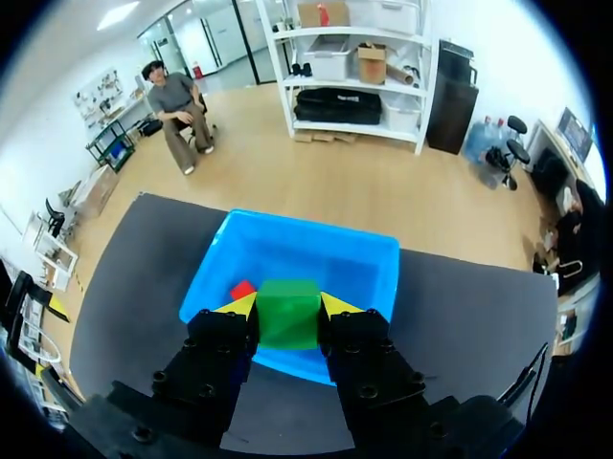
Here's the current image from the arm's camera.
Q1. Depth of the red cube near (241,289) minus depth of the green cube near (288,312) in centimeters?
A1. 15.0 cm

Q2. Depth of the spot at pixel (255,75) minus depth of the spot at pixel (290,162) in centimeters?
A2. 107.3 cm

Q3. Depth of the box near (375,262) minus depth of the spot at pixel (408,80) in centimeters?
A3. -70.5 cm

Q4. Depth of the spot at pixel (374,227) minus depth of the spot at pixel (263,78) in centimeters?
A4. -158.1 cm

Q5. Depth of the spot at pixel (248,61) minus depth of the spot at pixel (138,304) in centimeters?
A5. 240.8 cm

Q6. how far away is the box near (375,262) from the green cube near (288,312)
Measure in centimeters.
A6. 19.7 cm

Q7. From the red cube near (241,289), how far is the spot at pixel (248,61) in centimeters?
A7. 391.0 cm

